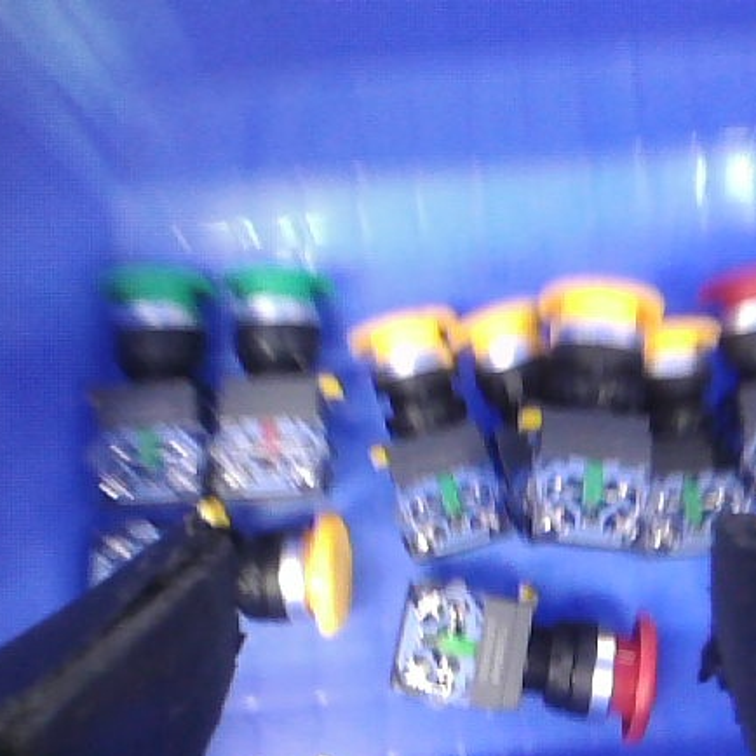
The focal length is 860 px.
Would the claim 'the yellow-orange mushroom-head button at (326, 572) sits to the left of the red mushroom-head button at (636, 676) from the camera's view' be accurate? yes
If this photo were rotated a quarter turn clockwise, would the red mushroom-head button at (636, 676) end up above or below the yellow-orange mushroom-head button at (326, 572)? below
